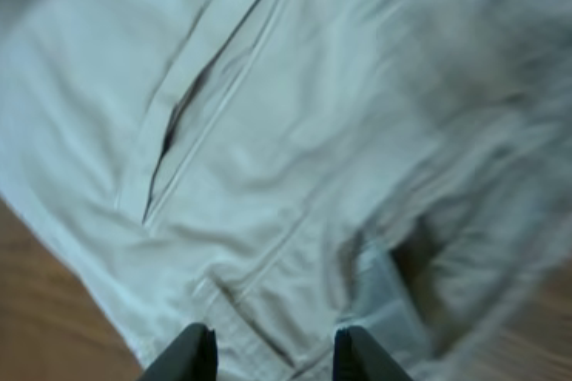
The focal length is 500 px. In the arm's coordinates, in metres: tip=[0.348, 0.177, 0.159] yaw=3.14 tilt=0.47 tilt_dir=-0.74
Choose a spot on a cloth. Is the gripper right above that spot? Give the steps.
Cloth: at (302, 77)
Going straight down, the gripper lands at: (393, 200)
Gap right in the picture ≈ -0.049 m
Gap up in the picture ≈ 0.062 m
Picture right, in the arm's axes = (cos(yaw), sin(yaw)) = (cos(3.14), sin(3.14)) = (-1.000, 0.002)
Picture up, in the arm's axes = (-sin(yaw), cos(yaw)) = (-0.002, -1.000)
Move = gap right × picture right + gap up × picture up = -0.049 × (-1.000, 0.002) + 0.062 × (-0.002, -1.000) = (0.049, -0.062) m
New position = tip + move = (0.348, 0.177) + (0.049, -0.062) = (0.397, 0.115) m
Distance to move = √(0.049² + (-0.062)²) = 0.079 m
Lined up (within 0.02 m)? 0.079 ≥ 0.02, so no
